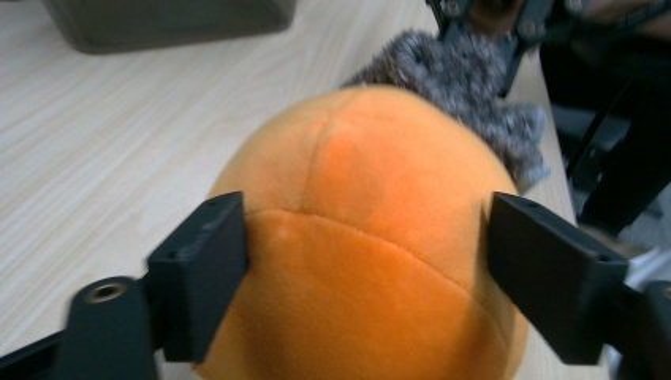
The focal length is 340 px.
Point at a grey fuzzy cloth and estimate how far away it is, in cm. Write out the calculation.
Position in the image: (453, 73)
Edge pixels: (387, 46), (540, 138)
Size in the image = sqrt((540 - 387)**2 + (138 - 46)**2) = 179 px
Real size ~ 7.5 cm
Distance = focal length * real size / size in the image = 340 * 7.5 / 179 = 14.2 cm
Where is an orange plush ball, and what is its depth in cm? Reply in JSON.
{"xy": [371, 301], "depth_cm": 8.5}
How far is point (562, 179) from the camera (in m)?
0.254
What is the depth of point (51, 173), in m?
0.201
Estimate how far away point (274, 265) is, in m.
0.091
